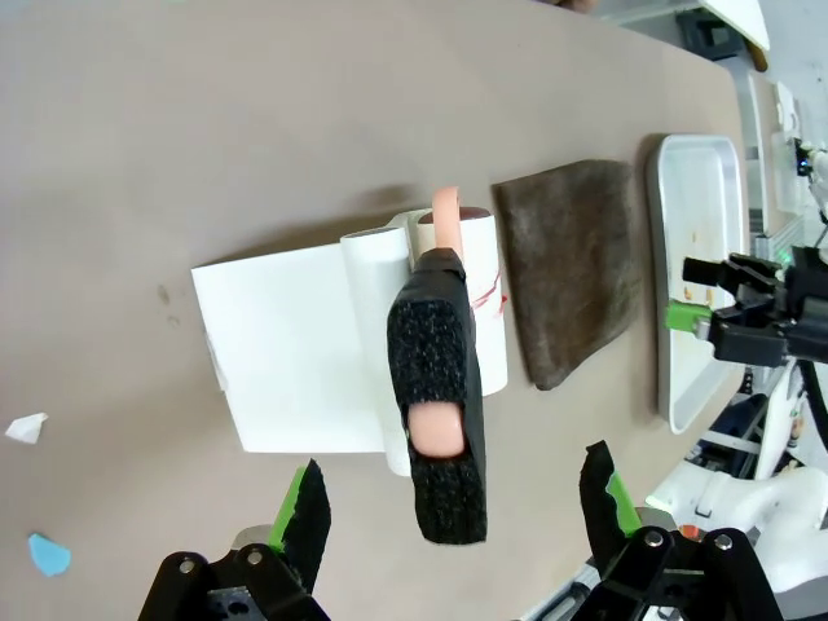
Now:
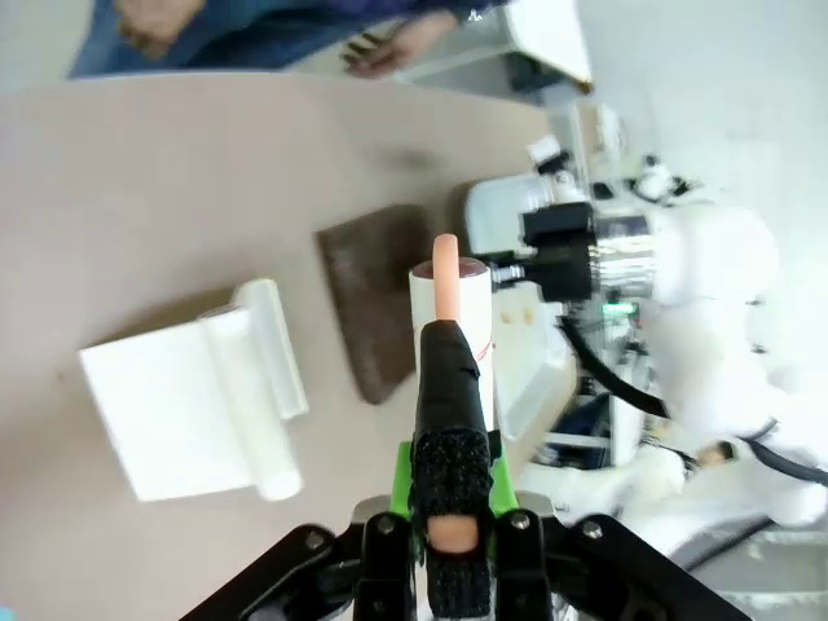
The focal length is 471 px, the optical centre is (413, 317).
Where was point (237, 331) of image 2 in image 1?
[382, 256]
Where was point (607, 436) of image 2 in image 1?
[757, 441]
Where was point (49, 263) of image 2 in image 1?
[163, 167]
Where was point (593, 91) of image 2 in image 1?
[767, 68]
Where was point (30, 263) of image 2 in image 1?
[139, 166]
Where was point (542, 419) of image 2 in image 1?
[706, 416]
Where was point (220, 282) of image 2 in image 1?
[373, 207]
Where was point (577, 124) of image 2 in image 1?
[755, 103]
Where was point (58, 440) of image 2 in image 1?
[154, 370]
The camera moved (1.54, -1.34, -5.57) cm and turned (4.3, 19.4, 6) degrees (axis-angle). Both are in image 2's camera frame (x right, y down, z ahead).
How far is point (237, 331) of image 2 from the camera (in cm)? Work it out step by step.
Match in image 1: (382, 256)
Lens distortion: too large to triangulate
Depth by eye: about 22.0 cm
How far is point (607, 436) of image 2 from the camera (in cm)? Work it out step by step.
Match in image 1: (757, 441)
Lens distortion: too large to triangulate
Depth by eye: about 206.5 cm
